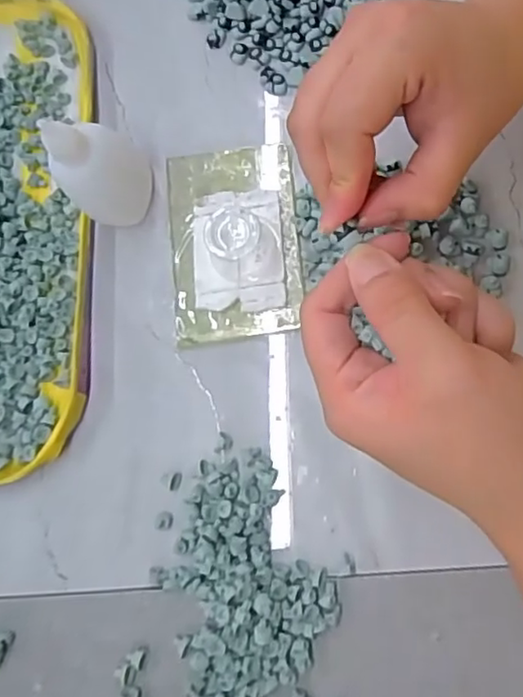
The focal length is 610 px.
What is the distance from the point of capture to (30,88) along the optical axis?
0.360 m

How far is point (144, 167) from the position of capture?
0.326 metres

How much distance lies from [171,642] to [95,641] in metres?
0.037

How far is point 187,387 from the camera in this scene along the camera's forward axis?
0.341 metres

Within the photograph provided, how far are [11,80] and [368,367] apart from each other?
0.289m

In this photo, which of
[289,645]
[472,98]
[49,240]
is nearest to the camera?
[472,98]

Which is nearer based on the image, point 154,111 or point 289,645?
point 289,645

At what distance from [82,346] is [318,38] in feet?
0.713

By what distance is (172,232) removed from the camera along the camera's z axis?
0.343m

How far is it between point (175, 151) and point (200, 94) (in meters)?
0.039

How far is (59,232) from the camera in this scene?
1.149 feet

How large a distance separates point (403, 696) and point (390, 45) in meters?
0.286

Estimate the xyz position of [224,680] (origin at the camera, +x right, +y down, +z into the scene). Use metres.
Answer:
(-0.012, 0.140, 0.319)

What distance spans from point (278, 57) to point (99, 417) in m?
0.223

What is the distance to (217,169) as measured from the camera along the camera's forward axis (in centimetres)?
34.0

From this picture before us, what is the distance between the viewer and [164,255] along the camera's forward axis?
1.129ft

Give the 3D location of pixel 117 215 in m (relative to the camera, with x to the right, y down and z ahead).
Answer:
(-0.076, -0.076, 0.335)

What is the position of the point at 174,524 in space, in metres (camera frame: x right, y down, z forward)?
(-0.038, 0.079, 0.335)

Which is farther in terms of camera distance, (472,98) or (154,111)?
(154,111)

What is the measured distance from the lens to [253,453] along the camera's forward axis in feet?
1.081

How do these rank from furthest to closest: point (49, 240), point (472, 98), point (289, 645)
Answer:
point (49, 240) > point (289, 645) > point (472, 98)

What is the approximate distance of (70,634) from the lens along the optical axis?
0.341 metres
